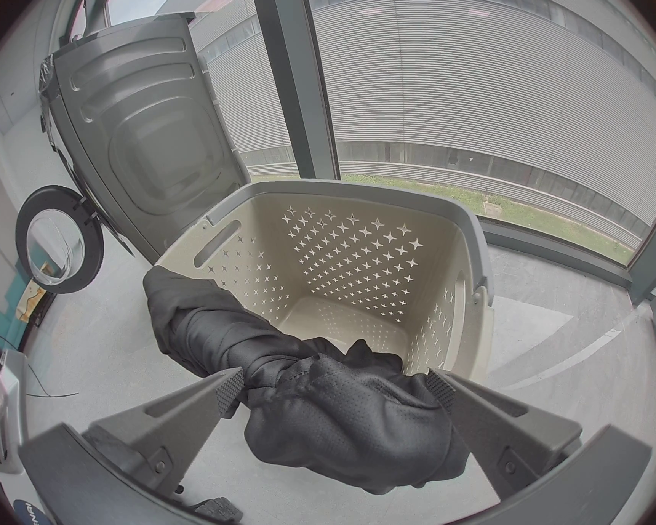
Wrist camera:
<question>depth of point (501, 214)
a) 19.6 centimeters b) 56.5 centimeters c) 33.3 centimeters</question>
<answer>b</answer>
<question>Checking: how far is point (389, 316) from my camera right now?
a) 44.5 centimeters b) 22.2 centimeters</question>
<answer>a</answer>
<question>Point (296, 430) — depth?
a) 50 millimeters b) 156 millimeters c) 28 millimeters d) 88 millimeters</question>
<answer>d</answer>
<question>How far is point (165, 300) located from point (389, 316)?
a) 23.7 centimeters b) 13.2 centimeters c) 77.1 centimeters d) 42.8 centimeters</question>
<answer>d</answer>
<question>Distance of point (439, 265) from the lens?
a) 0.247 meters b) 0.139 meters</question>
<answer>a</answer>
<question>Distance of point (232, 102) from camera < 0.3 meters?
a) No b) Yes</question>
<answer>a</answer>
